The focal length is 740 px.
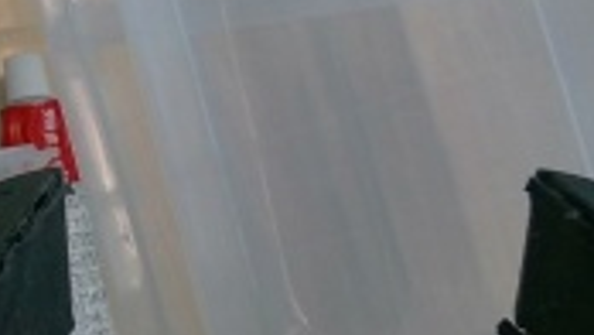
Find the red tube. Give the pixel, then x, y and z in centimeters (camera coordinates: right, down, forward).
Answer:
(93, 305), at (-6.7, 4.6, 24.0)

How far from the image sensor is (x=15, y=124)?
0.237 meters

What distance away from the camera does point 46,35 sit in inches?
10.57

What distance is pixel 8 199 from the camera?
0.089 m

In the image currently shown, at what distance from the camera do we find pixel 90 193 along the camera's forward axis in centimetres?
25.1

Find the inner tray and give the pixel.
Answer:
(363, 104)

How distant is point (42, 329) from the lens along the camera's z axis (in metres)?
0.086

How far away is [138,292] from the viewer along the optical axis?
9.94 inches

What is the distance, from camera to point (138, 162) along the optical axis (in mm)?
260
